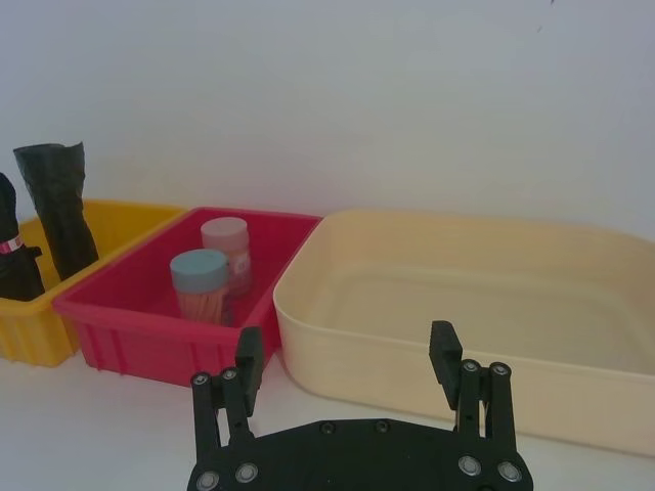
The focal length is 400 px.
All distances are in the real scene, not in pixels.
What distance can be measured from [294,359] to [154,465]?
120mm

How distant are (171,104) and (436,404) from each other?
1.485ft

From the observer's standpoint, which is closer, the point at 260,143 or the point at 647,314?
the point at 647,314

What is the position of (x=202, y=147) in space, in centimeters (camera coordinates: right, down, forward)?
(-15.8, -12.7, 51.8)

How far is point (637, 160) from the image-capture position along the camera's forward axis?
0.40 m

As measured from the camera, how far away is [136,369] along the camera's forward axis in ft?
1.11

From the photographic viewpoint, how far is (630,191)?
418 millimetres

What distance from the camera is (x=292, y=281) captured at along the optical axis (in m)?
0.36

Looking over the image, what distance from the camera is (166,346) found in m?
0.31

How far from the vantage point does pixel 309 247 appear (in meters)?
0.41

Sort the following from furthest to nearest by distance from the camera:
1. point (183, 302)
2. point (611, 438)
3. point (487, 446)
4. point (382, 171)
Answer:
point (382, 171), point (183, 302), point (611, 438), point (487, 446)

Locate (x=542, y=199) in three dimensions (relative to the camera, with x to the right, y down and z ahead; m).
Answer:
(0.241, -0.051, 0.443)

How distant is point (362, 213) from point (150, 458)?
31.5 cm

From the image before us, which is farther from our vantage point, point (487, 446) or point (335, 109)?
point (335, 109)

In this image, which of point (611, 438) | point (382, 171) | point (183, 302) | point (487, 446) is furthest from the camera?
point (382, 171)

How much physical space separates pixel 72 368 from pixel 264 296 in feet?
0.62

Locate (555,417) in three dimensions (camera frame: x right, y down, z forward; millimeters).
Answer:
(151, 113, 262)

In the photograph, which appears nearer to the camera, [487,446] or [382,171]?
[487,446]

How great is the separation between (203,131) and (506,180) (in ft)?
1.20

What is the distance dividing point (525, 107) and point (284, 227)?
0.29 meters

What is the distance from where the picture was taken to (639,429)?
251 mm

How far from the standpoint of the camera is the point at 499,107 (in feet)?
1.33

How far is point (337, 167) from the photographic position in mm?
474
